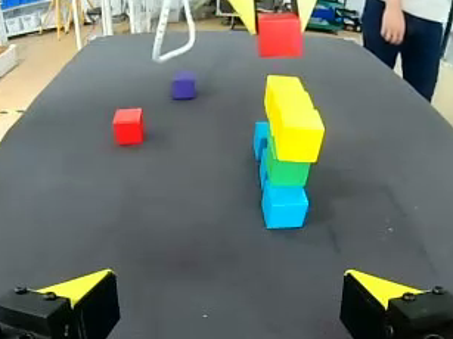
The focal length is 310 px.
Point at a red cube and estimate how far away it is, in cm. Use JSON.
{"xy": [279, 30], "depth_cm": 21.0}
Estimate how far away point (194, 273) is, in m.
0.217
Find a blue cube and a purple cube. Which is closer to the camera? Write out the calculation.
Blue cube: at (285, 205), depth ≈ 24.1 cm
Purple cube: at (183, 84), depth ≈ 40.9 cm
Comparison: 24.1 < 40.9
Answer: blue cube
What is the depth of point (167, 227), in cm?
24.8
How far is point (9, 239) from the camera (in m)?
0.216
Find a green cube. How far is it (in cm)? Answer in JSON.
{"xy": [282, 173], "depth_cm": 23.8}
